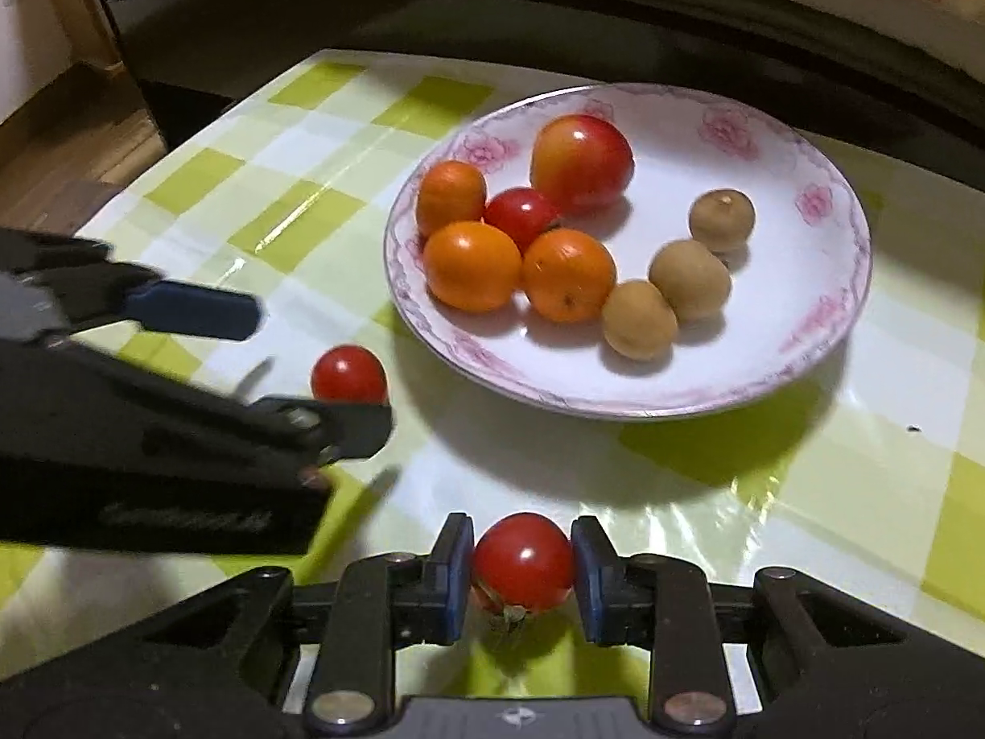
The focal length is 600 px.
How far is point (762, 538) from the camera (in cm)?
17.1
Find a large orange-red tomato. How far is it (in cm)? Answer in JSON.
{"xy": [583, 160], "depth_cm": 22.3}
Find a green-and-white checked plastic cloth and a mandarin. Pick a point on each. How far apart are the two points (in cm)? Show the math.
Green-and-white checked plastic cloth: at (954, 472), depth ≈ 16.8 cm
Mandarin: at (471, 258), depth ≈ 20.0 cm
Offset across the image ≈ 18.4 cm
Depth offset = 20.0 − 16.8 = 3.2 cm
Distance = √(offset across the image² + depth offset²) = √(18.4² + 3.2²) = 18.7 cm
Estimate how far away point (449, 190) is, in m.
0.213
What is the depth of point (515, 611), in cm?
13.1
